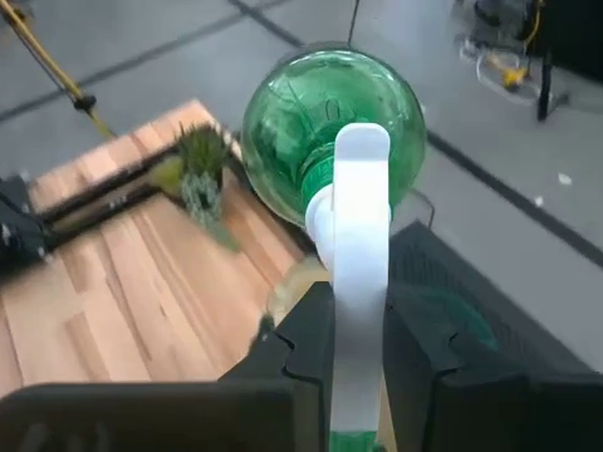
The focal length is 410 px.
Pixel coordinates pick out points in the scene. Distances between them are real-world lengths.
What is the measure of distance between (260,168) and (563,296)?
1531 millimetres

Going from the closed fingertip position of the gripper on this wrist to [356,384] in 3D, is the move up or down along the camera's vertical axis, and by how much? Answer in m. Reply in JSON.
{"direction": "down", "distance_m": 0.022}

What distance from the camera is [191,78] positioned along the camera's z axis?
2423 mm

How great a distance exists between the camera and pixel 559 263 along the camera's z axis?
1444 mm

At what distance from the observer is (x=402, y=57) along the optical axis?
2311 mm

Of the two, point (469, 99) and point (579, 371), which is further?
point (469, 99)

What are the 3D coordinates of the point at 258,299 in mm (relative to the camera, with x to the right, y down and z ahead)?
(-58, 99, 549)

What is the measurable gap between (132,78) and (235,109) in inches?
30.91

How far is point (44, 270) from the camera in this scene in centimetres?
61.8

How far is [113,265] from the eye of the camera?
609mm

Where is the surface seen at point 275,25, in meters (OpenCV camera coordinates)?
(-0.167, -1.316, 2.675)

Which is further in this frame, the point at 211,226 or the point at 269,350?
the point at 211,226

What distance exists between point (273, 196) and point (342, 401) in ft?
0.33

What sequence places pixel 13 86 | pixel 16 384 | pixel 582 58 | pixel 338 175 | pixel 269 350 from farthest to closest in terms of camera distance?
1. pixel 13 86
2. pixel 582 58
3. pixel 16 384
4. pixel 338 175
5. pixel 269 350

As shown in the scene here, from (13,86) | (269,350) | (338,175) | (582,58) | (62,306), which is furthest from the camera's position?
(13,86)

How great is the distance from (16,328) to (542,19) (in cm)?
238.2

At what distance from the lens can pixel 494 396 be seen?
47 mm

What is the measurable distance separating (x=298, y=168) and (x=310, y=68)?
0.04 meters

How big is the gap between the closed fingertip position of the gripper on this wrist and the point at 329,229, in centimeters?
2.2

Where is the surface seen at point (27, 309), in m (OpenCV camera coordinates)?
(-0.388, 0.118, 0.581)

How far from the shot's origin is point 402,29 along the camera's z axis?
2.48 m

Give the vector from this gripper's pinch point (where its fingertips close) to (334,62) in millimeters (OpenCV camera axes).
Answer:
(0, -89, 63)

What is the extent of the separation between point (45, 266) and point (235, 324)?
1.054 ft

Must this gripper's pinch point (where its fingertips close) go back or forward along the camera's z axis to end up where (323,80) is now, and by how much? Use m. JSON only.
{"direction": "forward", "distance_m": 0.061}

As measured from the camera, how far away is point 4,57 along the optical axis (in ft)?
9.20

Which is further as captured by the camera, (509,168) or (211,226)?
(509,168)

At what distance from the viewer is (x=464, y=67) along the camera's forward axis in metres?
2.19
